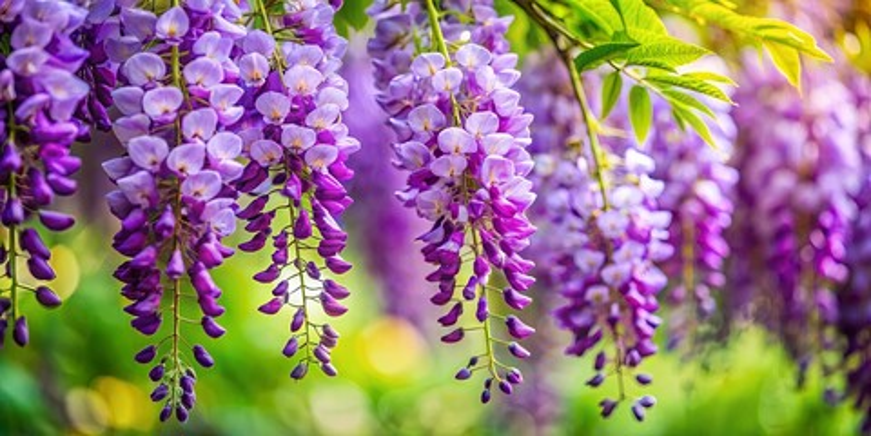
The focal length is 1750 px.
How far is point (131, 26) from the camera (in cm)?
97.9
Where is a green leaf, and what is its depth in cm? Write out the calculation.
Position in the image: (688, 84)
Opposite edges: (648, 75), (730, 99)
Span in the image = √((730 − 648)² + (99 − 75)²) = 85 px
True span ≈ 5.4 cm
Distance from the camera = focal length × true span ÷ span in the image = 1750 × 5.4 ÷ 85 = 111.2 cm
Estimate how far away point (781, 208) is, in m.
1.668
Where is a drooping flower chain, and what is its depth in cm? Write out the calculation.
Position in the image: (596, 238)
Opposite edges: (552, 57), (639, 416)
Span in the image = √((639 − 552)² + (416 − 57)²) = 369 px
True span ≈ 26.6 cm
Distance from the camera = focal length × true span ÷ span in the image = 1750 × 26.6 ÷ 369 = 126.2 cm
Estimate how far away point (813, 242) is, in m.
1.648
